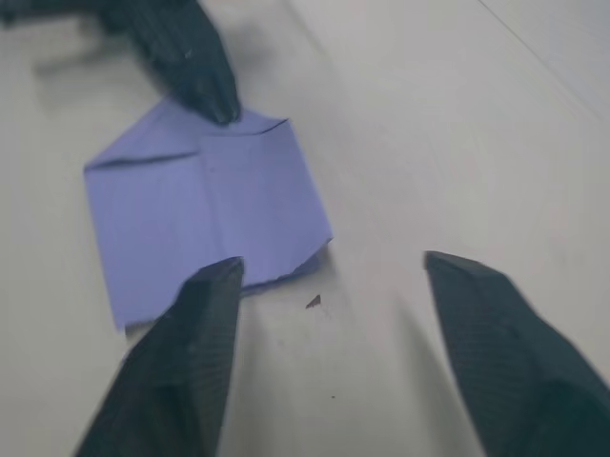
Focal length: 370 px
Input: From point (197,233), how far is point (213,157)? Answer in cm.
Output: 3.9 cm
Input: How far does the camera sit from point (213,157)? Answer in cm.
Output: 16.4 cm
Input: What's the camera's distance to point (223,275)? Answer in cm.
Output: 8.6 cm
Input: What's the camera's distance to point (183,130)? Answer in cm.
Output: 17.0 cm
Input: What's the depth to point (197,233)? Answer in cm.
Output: 14.3 cm
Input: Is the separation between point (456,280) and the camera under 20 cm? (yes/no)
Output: yes
